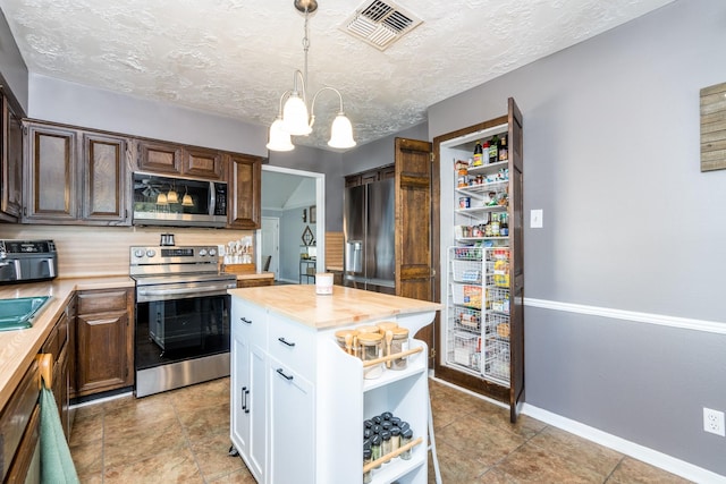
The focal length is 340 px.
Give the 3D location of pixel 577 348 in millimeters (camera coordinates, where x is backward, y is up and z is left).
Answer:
(-2299, -719, -1449)

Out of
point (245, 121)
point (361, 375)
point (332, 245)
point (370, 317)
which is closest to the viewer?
point (361, 375)

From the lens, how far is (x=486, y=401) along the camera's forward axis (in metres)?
2.73

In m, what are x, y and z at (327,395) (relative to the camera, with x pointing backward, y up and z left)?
(-1.28, -0.57, 0.13)

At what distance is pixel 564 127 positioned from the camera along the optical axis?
2.39 m

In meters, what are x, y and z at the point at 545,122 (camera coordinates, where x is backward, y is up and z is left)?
(-2.50, 0.87, -1.33)

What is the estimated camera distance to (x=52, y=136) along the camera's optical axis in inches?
109

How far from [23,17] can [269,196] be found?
5849 mm

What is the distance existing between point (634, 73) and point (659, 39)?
191 millimetres

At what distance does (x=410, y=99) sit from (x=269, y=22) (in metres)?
1.54

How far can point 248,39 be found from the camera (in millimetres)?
2256

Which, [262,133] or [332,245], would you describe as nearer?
[262,133]

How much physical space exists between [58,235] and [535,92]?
413cm

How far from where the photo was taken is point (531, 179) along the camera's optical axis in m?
2.57

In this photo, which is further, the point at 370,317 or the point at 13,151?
the point at 13,151

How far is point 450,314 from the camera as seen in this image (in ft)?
10.8

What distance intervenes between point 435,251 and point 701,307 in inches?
72.1

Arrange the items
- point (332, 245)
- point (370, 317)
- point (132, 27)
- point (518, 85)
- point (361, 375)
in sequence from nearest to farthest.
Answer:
point (361, 375) < point (370, 317) < point (132, 27) < point (518, 85) < point (332, 245)

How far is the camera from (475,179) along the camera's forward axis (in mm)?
3213

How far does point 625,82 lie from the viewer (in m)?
2.12

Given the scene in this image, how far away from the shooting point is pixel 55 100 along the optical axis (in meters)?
2.81

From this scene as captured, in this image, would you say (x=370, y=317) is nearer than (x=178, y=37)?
Yes

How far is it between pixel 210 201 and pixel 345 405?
288 cm
